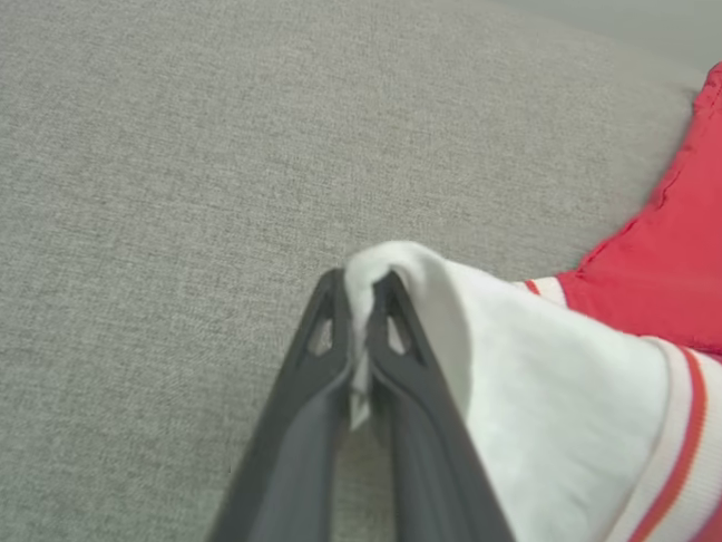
**Question:** What's the range from the camera to pixel [244, 410] (centimetres)? Roughly is fine. Leave out the unit.
**Answer:** 15

**Question:** Find which of pixel [228, 240] and pixel [225, 8] lies farther from the camera.
**Answer:** pixel [225, 8]

**Question:** Any idea how far pixel [47, 241] is from pixel [187, 524] (centimetres)? Roughly is fine. Leave out the unit.
**Answer:** 9

